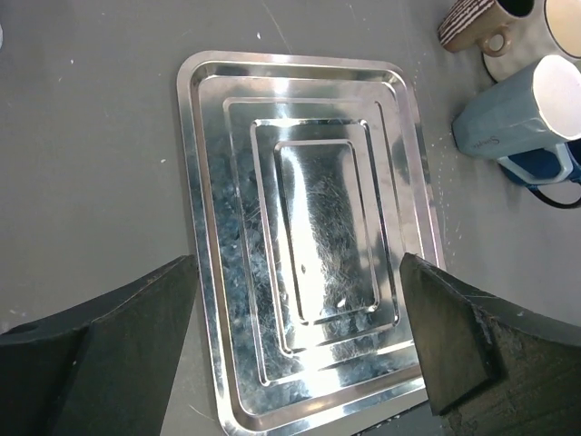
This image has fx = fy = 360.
1. Pick the farther one: the surface at <201, 129> or the surface at <456, 98>.
surface at <456, 98>
2. Which has the larger distance to the camera, the steel tray at <195, 183> or the surface at <435, 24>?
surface at <435, 24>
3. Report the depth value at the surface at <57, 67>. (Unit: cm) Leave out the unit.
28.3
4. Please report the distance between the lens and the surface at <56, 197>. (Unit: cm) Leave out the unit.
27.2
5. Give an estimate of the distance between the surface at <456, 98> and the steel tray at <195, 183>. (Unit: cm) Leave out the unit.
33.6
